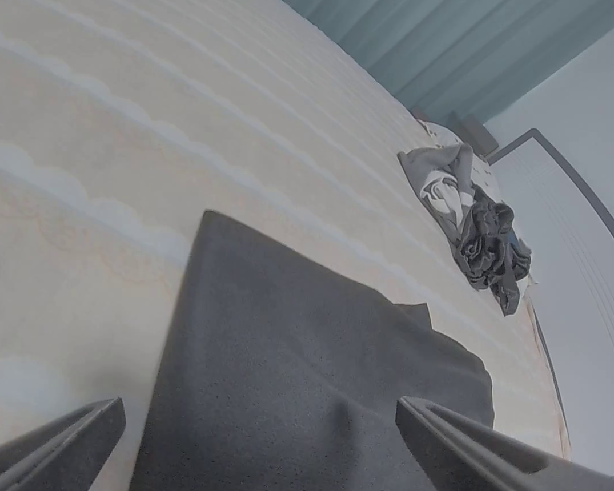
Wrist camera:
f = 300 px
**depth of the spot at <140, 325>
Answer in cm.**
9.8

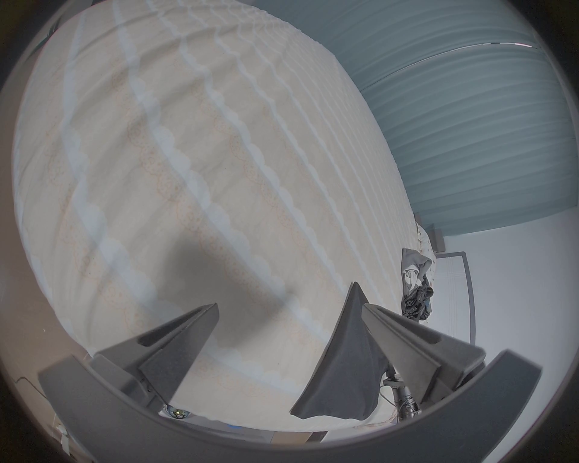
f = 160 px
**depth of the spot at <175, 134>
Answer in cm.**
10.0

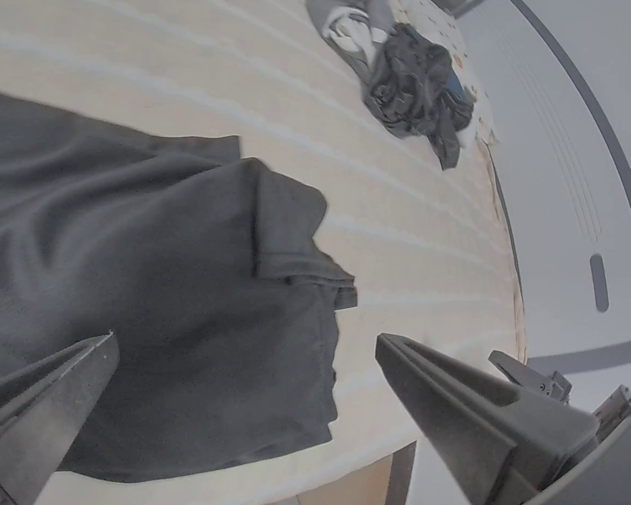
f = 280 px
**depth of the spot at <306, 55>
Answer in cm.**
31.4

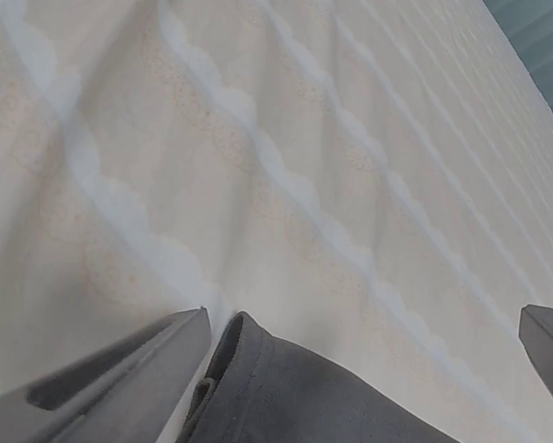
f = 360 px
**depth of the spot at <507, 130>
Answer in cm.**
48.0

